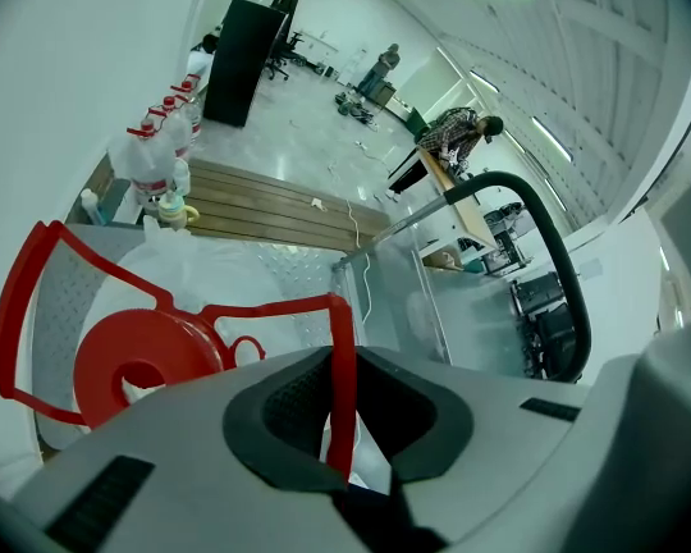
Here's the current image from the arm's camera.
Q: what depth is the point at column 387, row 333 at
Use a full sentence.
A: The distance from the camera to the point at column 387, row 333 is 41.9 inches.
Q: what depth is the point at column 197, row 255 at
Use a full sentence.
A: The distance from the camera to the point at column 197, row 255 is 19.2 inches.
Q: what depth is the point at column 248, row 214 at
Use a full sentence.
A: The distance from the camera to the point at column 248, row 214 is 39.4 inches.
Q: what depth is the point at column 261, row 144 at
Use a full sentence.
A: The distance from the camera to the point at column 261, row 144 is 55.6 inches.
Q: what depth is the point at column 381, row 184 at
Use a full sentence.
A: The distance from the camera to the point at column 381, row 184 is 91.7 inches.
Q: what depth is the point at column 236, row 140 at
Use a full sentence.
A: The distance from the camera to the point at column 236, row 140 is 49.7 inches.
